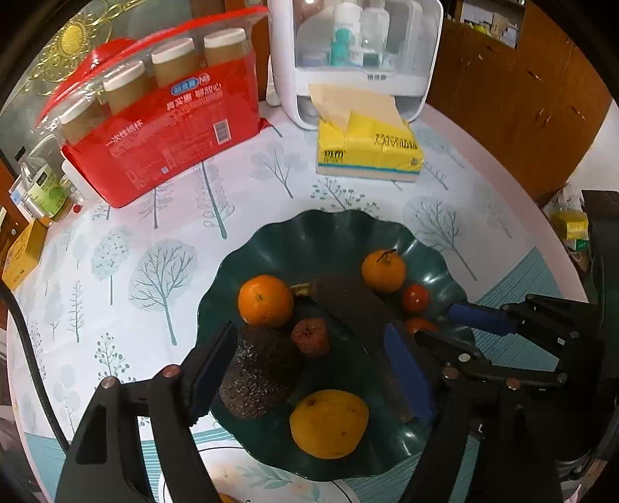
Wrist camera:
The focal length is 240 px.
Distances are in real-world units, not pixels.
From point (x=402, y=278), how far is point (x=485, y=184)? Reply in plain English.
Measured in 3D, the distance from point (x=402, y=278) to point (x=485, y=184) is 27 centimetres.
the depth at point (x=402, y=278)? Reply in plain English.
From the lens, point (x=402, y=278) is about 20 centimetres away.
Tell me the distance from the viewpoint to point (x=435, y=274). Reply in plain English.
The range from the camera to point (x=435, y=274) is 20 centimetres.
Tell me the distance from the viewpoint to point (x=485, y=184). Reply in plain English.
Along the camera's viewing axis, point (x=485, y=184) is 30 centimetres out.
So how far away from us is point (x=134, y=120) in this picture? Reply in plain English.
The z-distance from the camera to point (x=134, y=120) is 19 centimetres.
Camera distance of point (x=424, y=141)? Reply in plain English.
The distance from the camera to point (x=424, y=141) comes out to 34 centimetres.
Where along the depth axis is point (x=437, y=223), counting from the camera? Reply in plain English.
In this image, the depth of point (x=437, y=223) is roughly 26 centimetres.
